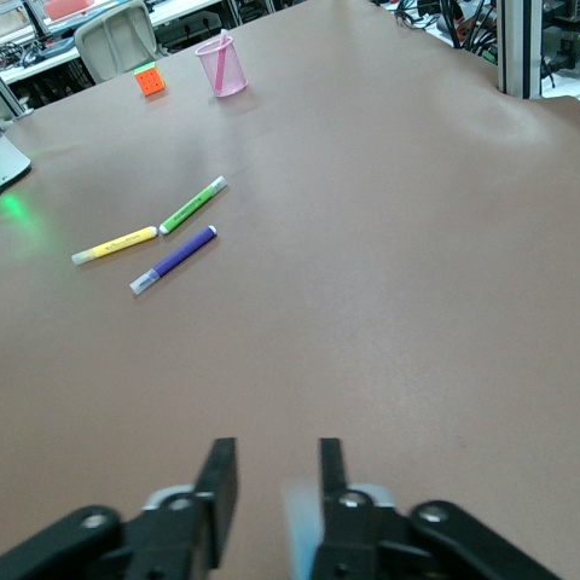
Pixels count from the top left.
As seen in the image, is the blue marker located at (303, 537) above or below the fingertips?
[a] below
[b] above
[a] below
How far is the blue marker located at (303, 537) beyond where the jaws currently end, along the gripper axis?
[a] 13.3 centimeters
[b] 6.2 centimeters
[a] 13.3 centimeters
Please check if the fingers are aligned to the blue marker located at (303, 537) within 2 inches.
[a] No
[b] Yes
[a] No
